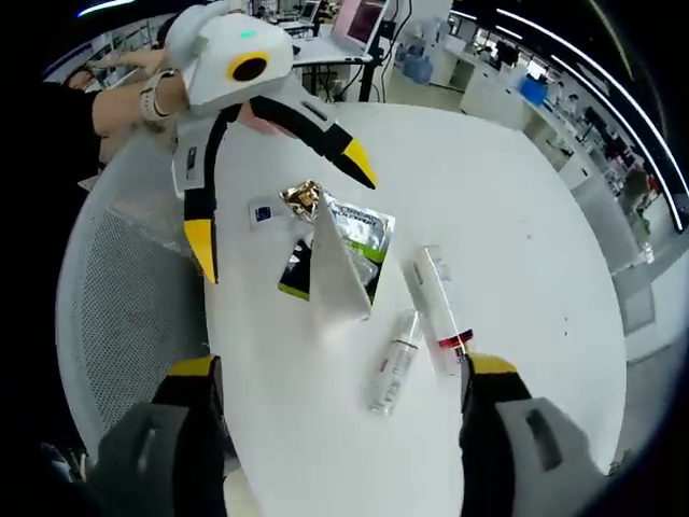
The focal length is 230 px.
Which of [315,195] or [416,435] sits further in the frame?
[315,195]

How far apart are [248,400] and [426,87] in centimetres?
369.4

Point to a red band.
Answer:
(454, 339)

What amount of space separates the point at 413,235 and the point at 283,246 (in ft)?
0.614

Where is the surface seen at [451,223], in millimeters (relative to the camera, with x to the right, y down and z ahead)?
(181, -58, 345)

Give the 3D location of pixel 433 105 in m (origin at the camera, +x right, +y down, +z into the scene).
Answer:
(1.094, -1.854, 2.129)

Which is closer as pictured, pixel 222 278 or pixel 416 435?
pixel 416 435

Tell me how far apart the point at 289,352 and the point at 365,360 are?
0.286 feet

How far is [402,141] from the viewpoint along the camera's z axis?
435 mm

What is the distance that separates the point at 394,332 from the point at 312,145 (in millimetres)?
221

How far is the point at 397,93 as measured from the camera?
2.145 m

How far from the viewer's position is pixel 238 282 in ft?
0.872

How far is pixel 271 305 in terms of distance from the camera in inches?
10.17

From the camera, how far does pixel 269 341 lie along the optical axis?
0.784 feet

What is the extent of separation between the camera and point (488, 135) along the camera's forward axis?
1.788ft

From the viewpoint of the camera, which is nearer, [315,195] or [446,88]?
[315,195]

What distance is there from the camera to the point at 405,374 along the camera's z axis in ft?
0.689

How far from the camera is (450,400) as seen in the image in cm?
22.2
